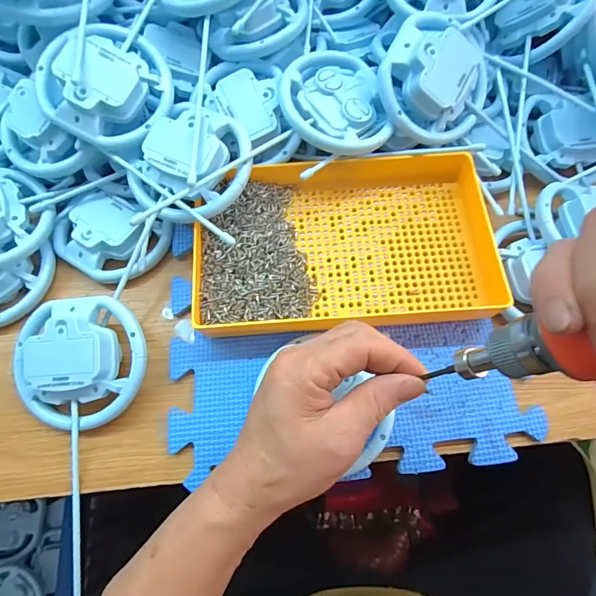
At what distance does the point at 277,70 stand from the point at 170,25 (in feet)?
0.37

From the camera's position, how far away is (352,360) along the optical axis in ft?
0.67

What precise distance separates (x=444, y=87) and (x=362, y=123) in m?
0.07

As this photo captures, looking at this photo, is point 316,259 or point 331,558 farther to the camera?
point 331,558

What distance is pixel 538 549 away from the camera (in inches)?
17.61

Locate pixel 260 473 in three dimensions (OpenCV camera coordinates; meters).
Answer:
(-0.018, 0.086, 0.196)

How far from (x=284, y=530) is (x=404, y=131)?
42.4 centimetres

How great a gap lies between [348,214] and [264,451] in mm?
234

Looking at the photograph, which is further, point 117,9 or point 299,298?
point 117,9

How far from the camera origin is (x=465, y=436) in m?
0.30

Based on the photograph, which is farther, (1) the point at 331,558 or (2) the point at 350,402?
(1) the point at 331,558

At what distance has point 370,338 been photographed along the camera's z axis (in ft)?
0.69

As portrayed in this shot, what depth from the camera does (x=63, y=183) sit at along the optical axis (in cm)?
37.4

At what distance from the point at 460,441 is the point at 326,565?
24.2 cm

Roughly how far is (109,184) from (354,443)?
309 mm

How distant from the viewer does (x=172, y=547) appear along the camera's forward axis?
199 millimetres

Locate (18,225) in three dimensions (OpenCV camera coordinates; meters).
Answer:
(-0.233, -0.060, 0.330)

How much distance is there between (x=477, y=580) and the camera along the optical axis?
1.557 ft

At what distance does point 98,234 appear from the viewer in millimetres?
343

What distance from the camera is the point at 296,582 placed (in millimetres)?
420

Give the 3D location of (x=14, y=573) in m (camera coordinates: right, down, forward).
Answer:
(-0.425, 0.413, 0.596)

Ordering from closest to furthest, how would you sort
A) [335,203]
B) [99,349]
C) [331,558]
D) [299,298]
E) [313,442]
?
[313,442], [99,349], [299,298], [335,203], [331,558]

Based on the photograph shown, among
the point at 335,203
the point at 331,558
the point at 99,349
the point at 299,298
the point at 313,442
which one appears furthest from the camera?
the point at 331,558
